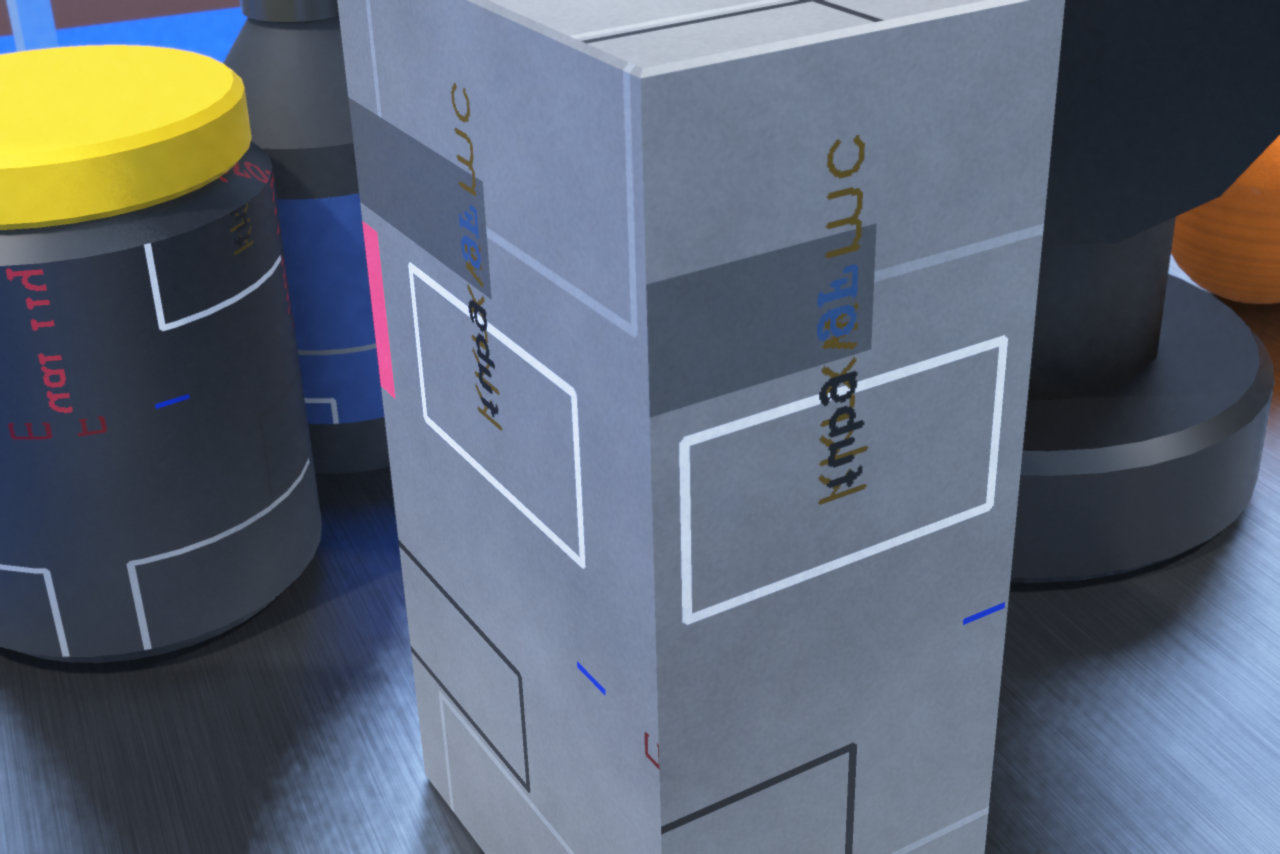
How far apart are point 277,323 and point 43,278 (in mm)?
57

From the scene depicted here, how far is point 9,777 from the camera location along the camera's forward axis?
0.333 metres

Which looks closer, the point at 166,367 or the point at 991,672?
the point at 991,672

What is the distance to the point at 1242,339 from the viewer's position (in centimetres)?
41.5

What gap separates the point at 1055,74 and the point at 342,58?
0.751 feet

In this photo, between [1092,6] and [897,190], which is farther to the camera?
[1092,6]

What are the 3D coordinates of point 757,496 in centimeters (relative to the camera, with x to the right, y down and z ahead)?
(1.5, 0.9, 21.7)

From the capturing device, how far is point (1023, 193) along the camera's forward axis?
221mm

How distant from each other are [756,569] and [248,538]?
174 millimetres

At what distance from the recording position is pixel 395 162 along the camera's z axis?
0.253m

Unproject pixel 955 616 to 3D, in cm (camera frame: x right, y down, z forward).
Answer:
(4.8, 2.9, 24.9)

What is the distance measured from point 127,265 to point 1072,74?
7.56 inches

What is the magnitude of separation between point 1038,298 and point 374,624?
168 millimetres

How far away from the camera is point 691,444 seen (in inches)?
8.17

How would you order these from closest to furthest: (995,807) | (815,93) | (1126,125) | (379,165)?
(815,93) → (379,165) → (995,807) → (1126,125)

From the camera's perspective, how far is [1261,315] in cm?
50.9

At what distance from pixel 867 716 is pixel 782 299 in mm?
74

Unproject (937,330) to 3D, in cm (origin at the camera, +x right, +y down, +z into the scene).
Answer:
(4.0, -1.3, 22.3)

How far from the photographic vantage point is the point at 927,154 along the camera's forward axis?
0.209 meters

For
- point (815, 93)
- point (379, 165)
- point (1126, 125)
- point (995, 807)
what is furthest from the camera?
point (1126, 125)

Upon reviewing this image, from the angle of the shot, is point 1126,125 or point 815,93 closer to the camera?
point 815,93

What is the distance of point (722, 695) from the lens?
9.02 inches

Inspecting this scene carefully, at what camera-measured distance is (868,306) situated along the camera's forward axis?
21.4 cm
